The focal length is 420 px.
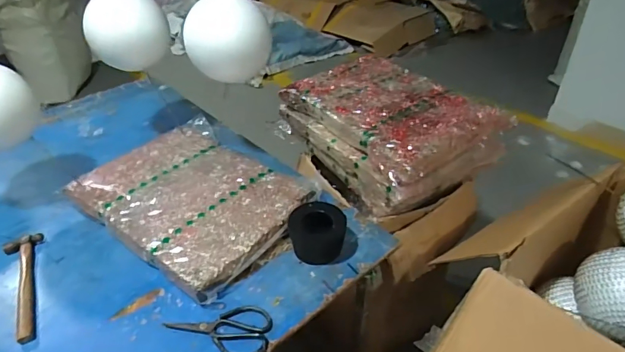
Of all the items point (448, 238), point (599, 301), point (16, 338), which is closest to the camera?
point (16, 338)

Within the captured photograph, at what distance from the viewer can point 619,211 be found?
3.527ft

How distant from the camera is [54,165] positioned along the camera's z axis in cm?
124.1

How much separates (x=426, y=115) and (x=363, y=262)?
44.0 centimetres

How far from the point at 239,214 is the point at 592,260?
0.841 metres

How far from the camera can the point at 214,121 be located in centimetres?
128.8

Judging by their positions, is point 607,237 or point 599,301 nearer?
point 599,301

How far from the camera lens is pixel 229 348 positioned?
72.0 centimetres

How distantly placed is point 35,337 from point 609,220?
55.30 inches

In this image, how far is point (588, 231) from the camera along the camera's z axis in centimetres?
125.0

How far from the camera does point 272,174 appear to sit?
1.045 meters

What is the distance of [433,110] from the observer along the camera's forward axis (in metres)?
1.111

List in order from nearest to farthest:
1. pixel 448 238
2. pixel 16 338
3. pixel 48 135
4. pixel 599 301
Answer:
pixel 16 338
pixel 599 301
pixel 448 238
pixel 48 135

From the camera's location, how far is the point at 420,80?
1279 millimetres

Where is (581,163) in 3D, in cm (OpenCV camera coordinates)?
(156.8, -7.1, 246.2)

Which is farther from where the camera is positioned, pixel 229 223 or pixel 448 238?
pixel 448 238

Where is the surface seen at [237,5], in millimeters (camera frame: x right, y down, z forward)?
(-170, -389, 963)

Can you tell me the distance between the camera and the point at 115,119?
1413mm

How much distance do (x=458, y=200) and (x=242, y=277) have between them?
2.012 ft

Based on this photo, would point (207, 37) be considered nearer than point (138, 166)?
Yes

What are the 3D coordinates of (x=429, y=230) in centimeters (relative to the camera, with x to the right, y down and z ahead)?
(30.5, 14.1, 109.8)

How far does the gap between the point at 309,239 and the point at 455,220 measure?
487 mm

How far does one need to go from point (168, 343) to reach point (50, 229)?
46.1cm
